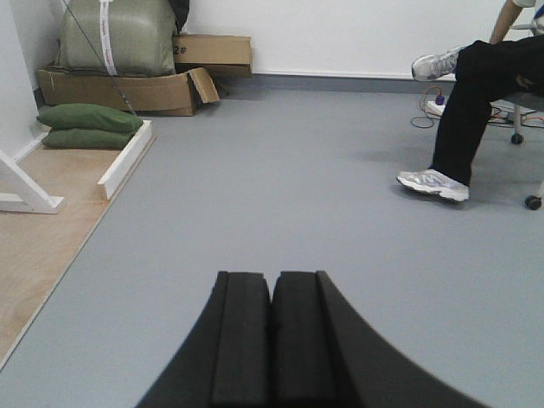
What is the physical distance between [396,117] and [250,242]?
151.6cm

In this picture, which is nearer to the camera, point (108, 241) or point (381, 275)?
point (381, 275)

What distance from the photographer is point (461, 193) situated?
1.763 m

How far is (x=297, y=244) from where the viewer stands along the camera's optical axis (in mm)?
1584

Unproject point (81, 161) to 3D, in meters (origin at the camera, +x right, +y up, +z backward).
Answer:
(-0.903, 0.204, -2.039)

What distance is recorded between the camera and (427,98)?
2913 millimetres

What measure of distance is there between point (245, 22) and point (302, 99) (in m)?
0.630

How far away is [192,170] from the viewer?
2.028m

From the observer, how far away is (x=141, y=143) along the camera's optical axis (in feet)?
7.012

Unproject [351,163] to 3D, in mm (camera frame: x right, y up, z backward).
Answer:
(394, 199, -2122)

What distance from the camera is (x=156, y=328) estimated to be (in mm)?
1249

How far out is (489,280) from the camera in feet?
4.765

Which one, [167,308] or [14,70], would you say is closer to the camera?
[167,308]

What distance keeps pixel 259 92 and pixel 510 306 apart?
213.2 centimetres

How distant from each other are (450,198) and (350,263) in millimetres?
585

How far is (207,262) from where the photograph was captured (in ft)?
4.876

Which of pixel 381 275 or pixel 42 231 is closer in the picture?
pixel 381 275
